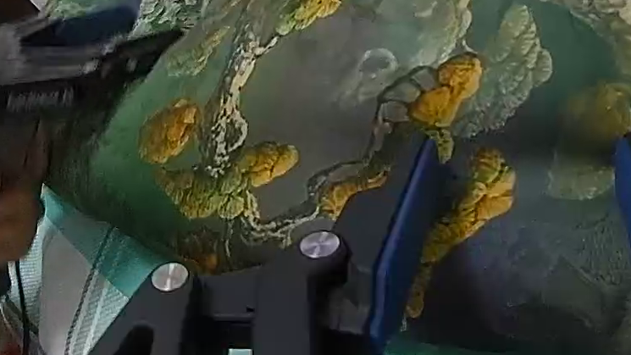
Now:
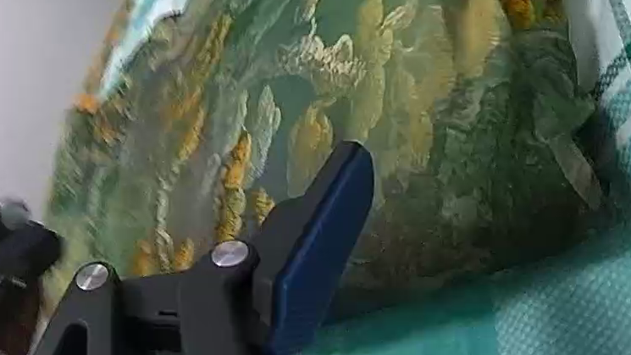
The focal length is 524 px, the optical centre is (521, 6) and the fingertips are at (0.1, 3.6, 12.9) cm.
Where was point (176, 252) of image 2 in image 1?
[255, 152]
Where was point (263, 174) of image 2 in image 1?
[502, 133]
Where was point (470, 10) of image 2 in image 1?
out of view
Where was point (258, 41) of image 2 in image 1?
out of view
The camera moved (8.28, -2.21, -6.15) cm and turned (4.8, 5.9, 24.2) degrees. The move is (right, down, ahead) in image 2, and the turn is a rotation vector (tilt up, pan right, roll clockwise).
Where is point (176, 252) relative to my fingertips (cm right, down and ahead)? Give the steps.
Same point in image 1: (255, 152)
Lens distortion: too large to triangulate
Depth by eye: about 17.3 cm
Right of the camera: about -15.0 cm
Down from the camera: about 10.7 cm
Offset = (right, down, depth) - fingertips = (-15.0, 10.7, 17.3) - (0.1, 3.6, 12.9) = (-15.1, 7.1, 4.4) cm
Between the fingers? no
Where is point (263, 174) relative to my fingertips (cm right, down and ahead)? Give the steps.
Same point in image 1: (502, 133)
Lens distortion: too large to triangulate
Depth by eye: about 16.4 cm
Right of the camera: about -9.2 cm
Down from the camera: about 6.0 cm
Offset = (right, down, depth) - fingertips = (-9.2, 6.0, 16.4) - (0.1, 3.6, 12.9) = (-9.3, 2.4, 3.5) cm
Between the fingers? no
